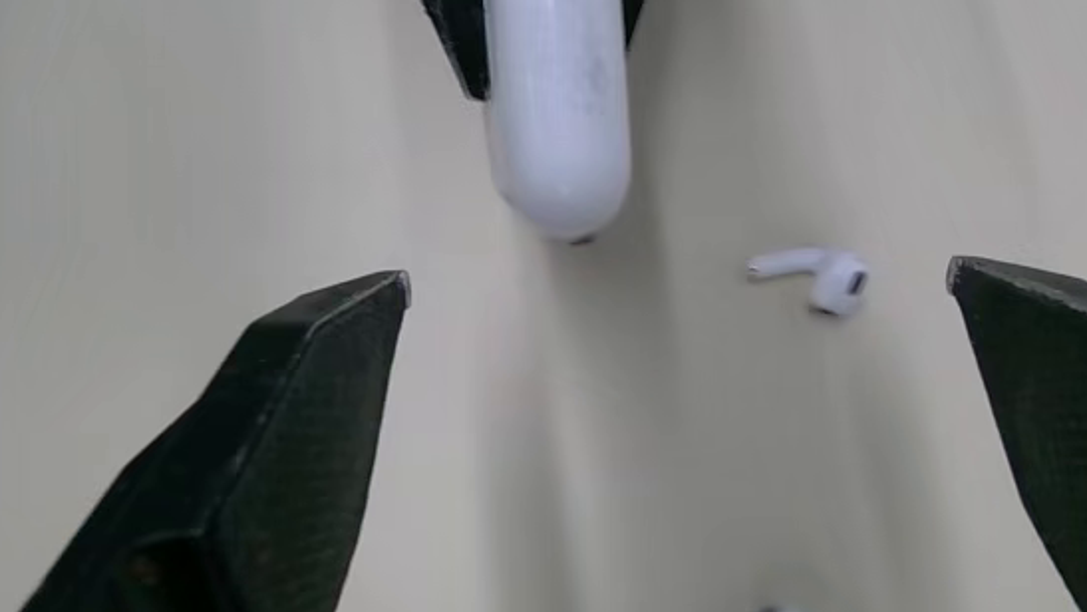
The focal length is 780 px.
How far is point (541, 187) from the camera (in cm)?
11.2
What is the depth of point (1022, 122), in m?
0.221
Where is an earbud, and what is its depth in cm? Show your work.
Location: (841, 271)
Opposite edges: (750, 263), (863, 288)
Size in pixels = √((863 - 750)² + (288 - 263)²) = 116 px
True size ≈ 3.0 cm
Depth = focal length · true size / size in pixels = 780 · 3.0 / 116 = 20.2 cm
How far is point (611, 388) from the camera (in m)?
0.191
